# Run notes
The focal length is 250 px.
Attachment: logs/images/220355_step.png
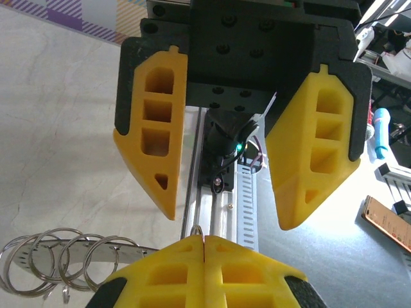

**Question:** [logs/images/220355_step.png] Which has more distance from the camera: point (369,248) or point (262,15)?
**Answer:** Point (369,248).

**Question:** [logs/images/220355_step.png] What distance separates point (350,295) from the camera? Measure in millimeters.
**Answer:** About 435 millimetres.

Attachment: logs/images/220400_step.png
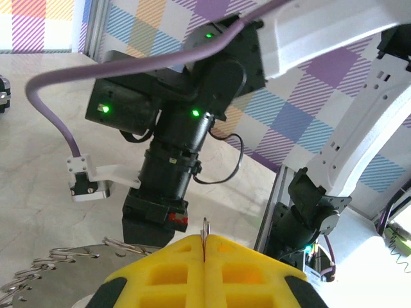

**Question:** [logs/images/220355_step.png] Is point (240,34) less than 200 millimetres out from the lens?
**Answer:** Yes.

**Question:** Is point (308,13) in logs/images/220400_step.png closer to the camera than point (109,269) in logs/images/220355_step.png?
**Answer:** Yes.

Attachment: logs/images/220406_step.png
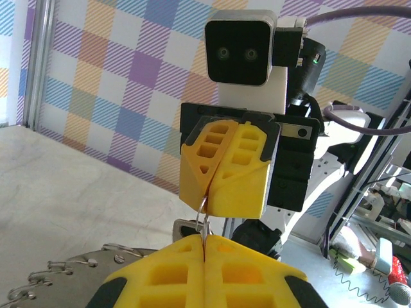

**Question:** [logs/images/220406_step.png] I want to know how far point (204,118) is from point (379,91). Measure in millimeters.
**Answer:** About 682 millimetres.

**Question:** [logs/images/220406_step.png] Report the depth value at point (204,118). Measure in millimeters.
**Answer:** About 166 millimetres.

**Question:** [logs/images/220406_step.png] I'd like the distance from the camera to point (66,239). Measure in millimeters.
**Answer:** About 461 millimetres.

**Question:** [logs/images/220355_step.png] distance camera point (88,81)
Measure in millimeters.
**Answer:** About 532 millimetres.

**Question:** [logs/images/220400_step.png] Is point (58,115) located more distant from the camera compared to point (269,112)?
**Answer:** No.

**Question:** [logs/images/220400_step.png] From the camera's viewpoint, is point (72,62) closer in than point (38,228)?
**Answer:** No.

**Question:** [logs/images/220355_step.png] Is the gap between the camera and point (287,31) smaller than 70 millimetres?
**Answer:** No.

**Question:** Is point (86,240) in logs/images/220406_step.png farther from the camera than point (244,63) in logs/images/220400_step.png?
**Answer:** Yes.

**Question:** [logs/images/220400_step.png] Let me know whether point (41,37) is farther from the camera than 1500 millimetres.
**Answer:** No.

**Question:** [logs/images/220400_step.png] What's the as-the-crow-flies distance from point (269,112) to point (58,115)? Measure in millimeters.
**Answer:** About 532 millimetres.

